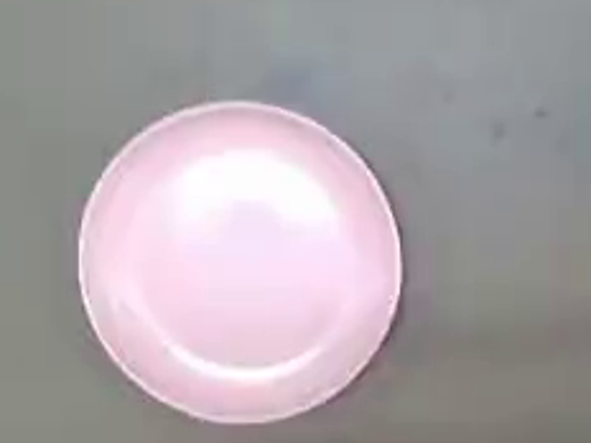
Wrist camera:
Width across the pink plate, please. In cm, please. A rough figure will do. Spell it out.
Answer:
Twenty centimetres.
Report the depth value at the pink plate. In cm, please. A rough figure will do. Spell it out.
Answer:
Sixty-three centimetres.
